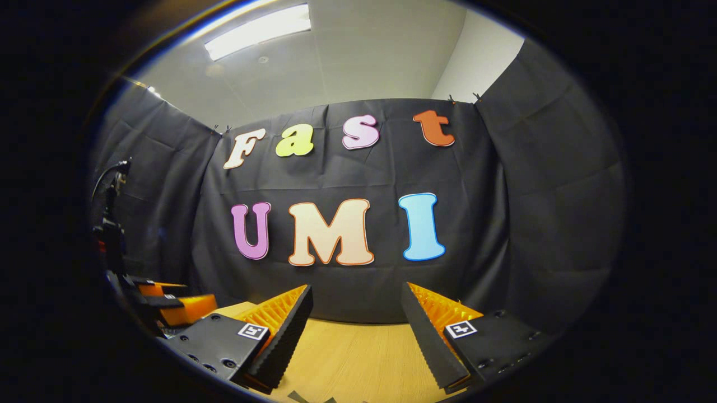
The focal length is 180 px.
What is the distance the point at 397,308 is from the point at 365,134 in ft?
3.08

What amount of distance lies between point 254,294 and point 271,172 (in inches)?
28.83

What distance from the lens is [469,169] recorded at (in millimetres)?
697

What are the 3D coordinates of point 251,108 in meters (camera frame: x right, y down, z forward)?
(-1.707, -1.764, 2.043)

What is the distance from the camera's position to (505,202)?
624 millimetres

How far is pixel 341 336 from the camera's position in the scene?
533 mm

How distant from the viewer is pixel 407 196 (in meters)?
0.73

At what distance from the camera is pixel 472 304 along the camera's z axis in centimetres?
57.2

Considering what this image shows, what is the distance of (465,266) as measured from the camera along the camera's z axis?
612 millimetres

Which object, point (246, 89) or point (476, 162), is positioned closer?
point (476, 162)

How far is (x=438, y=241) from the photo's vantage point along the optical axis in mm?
649

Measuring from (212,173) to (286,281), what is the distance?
0.96m

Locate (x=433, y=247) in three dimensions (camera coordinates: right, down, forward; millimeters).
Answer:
(298, 185, 646)

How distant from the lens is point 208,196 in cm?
85.2

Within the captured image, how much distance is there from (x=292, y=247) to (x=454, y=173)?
80.9 cm

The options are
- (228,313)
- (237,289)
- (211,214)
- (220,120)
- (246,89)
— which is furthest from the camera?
(220,120)

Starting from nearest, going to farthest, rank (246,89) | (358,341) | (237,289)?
(358,341) → (237,289) → (246,89)

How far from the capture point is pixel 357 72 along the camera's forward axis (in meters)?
1.60

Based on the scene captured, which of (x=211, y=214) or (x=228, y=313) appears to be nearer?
(x=228, y=313)

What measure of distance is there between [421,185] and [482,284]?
1.949 ft

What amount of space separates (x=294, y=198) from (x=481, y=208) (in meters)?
0.84

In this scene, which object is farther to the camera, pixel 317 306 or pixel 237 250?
pixel 237 250

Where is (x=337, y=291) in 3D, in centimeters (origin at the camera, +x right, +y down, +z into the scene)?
(-8.8, 39.9, 66.1)
